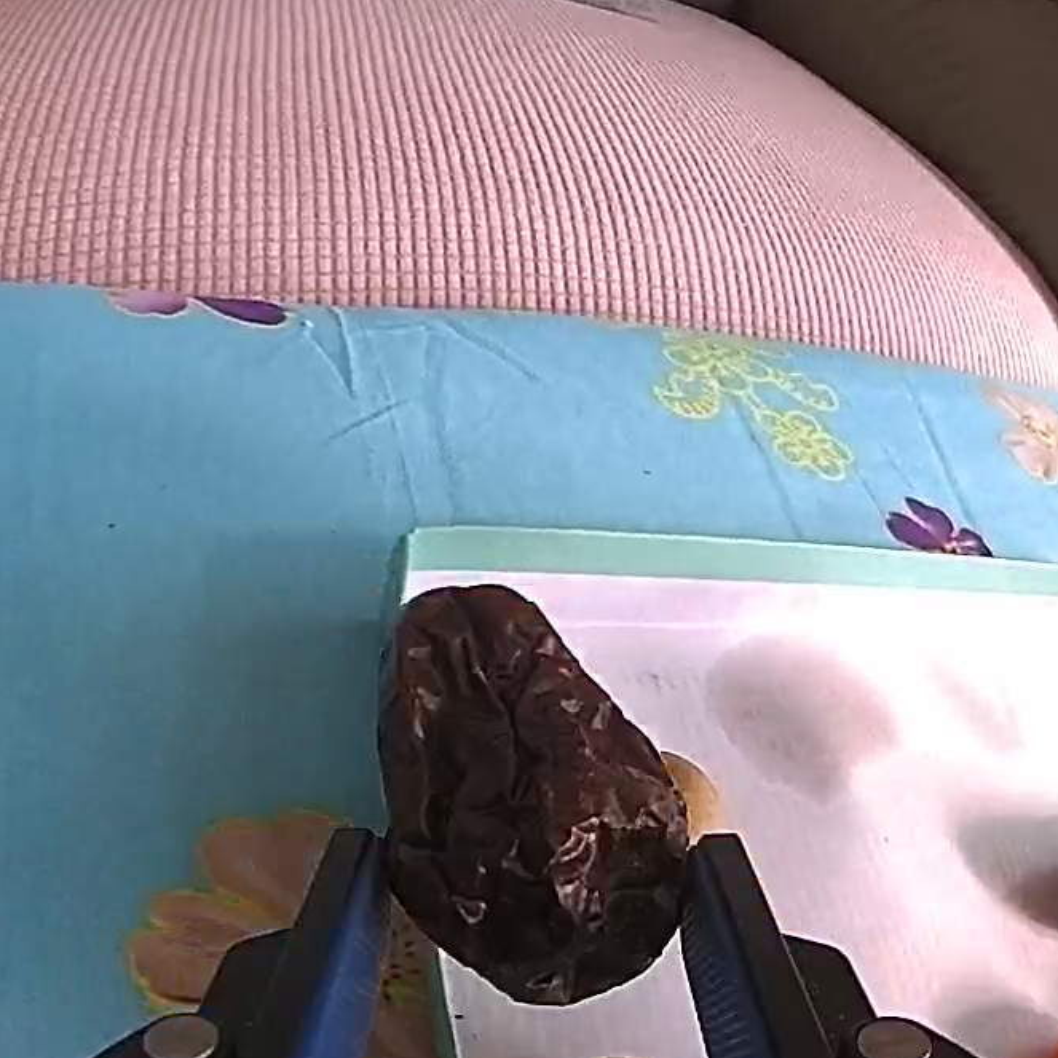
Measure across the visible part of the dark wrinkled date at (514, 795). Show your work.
Actual size ~ 3.7 cm
Endpoints: (395, 896), (618, 708)
Apparent size = sqrt((618 - 395)**2 + (896 - 708)**2) = 292 px
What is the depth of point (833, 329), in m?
0.428
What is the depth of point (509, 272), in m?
0.377
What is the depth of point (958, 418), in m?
0.384
